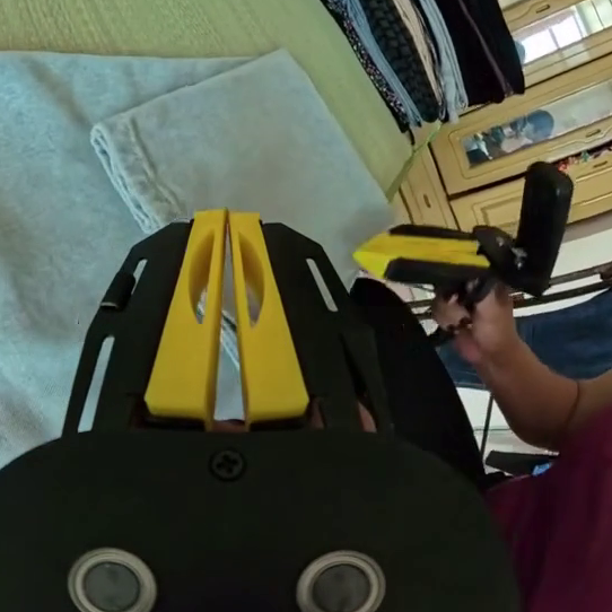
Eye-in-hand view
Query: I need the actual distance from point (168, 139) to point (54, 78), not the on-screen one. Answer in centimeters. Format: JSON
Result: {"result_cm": 11.4}
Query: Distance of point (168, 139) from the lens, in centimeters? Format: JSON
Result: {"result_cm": 23.4}
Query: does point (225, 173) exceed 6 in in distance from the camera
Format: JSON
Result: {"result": true}
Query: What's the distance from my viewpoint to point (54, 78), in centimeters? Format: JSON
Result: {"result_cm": 14.4}
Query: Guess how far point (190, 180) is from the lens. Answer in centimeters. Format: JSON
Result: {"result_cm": 25.0}
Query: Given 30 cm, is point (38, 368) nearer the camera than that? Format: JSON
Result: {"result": true}
